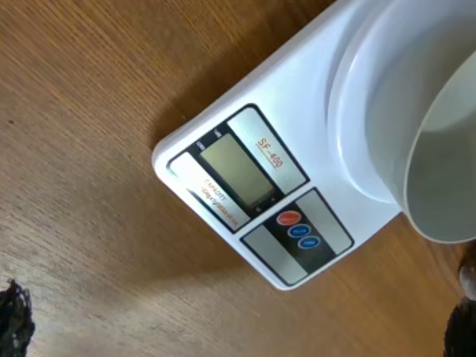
What's the horizontal offset of the white scale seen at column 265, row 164 from the tool tip in this view? Round it. Tell me briefly. Answer: Just about 1 centimeter right.
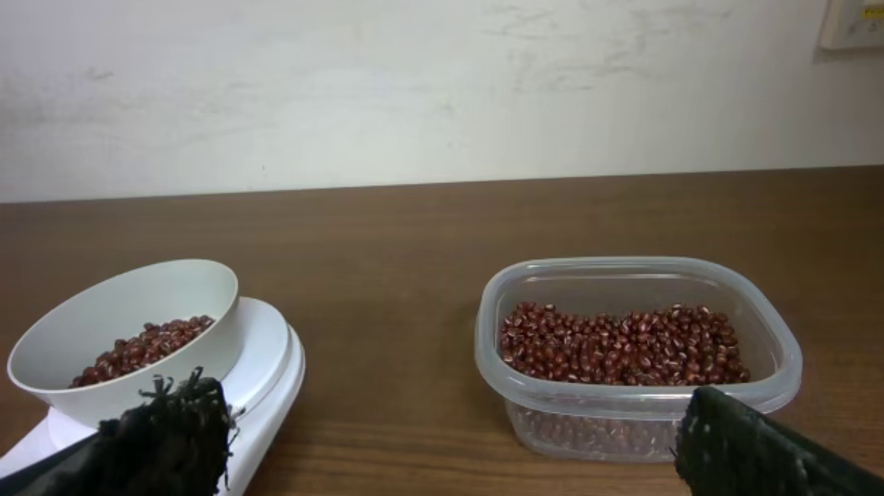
What's the horizontal offset of the scale seen at column 263, row 380 from the tool tip in this view? Round it. Tell me briefly. Answer: Just about 12 centimeters left.
